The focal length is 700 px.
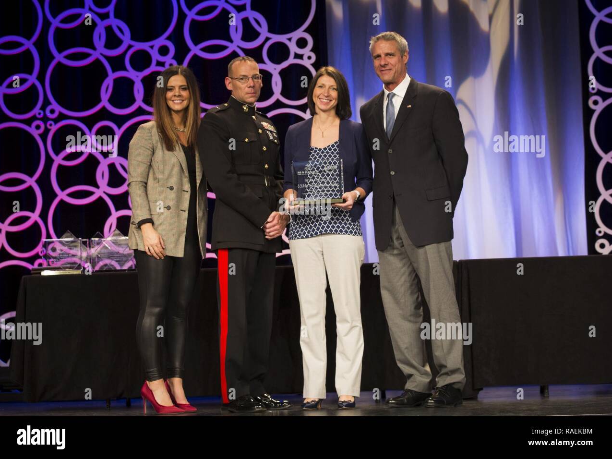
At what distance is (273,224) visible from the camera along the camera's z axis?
3580mm

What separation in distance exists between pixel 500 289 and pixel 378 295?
2.35 feet

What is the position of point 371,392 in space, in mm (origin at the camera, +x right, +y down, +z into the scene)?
(441, 1093, 4684)

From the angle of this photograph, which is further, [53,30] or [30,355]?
[53,30]

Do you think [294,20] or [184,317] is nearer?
[184,317]

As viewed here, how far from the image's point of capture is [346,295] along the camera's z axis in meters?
3.52

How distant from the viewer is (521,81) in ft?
19.3

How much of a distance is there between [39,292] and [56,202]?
1958 mm

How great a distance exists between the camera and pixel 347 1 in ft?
19.5

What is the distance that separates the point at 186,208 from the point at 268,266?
20.9 inches

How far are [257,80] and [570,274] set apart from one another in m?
2.13

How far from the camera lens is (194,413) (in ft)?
11.5

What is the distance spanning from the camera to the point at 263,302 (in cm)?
365

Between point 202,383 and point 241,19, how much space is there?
3.26 meters

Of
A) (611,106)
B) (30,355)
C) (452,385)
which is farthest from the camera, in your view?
(611,106)

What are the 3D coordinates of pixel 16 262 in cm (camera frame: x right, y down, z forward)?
(-251, 29, 605)

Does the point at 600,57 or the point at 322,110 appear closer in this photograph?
the point at 322,110

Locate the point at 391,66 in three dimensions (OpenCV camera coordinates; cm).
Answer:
(45, -86, 369)

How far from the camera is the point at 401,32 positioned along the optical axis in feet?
19.4

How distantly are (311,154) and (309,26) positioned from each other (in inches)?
106

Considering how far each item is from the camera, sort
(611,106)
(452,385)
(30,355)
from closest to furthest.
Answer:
(452,385) → (30,355) → (611,106)

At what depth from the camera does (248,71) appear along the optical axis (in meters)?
3.69

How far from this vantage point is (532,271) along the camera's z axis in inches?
162
